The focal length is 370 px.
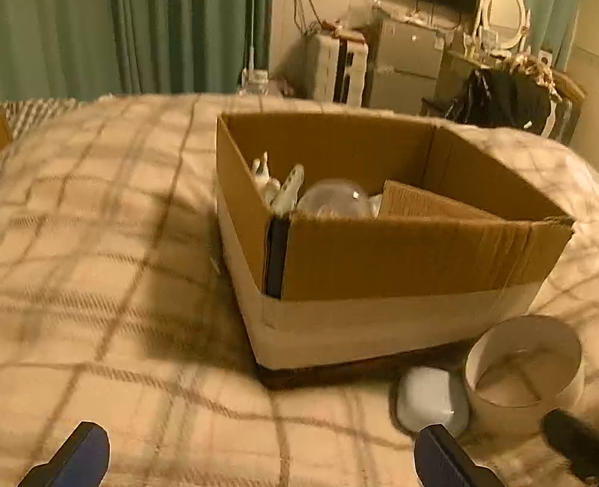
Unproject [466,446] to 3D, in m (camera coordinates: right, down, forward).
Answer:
(0.102, 0.112, 0.179)

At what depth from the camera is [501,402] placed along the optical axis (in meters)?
0.200

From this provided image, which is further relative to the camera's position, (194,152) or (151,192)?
(194,152)

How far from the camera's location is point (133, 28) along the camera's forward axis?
5.989 feet

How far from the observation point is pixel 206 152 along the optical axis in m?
0.380

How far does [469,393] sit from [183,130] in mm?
387

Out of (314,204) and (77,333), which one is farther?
(314,204)

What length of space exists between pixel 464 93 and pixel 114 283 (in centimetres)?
158.9

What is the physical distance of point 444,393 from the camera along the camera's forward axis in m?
0.202

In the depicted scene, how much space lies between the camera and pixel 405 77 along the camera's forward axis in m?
1.911

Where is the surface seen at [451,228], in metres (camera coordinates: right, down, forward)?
(0.070, -0.009, 0.163)

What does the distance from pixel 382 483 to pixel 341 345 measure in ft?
0.243

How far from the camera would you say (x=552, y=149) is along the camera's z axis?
45.1 cm

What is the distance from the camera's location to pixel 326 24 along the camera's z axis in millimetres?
1874

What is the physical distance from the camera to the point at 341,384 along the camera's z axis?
0.205 meters

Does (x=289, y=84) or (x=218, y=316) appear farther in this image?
(x=289, y=84)

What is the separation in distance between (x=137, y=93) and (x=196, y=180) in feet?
7.110

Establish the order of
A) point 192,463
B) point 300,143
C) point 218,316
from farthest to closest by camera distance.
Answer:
point 300,143 > point 218,316 > point 192,463

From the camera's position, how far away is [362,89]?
1991 mm

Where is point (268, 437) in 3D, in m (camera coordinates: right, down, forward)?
(-0.012, 0.082, 0.142)

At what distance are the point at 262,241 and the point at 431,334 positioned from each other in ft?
0.392

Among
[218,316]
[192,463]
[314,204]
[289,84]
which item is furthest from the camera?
[289,84]

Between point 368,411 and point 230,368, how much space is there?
0.083m
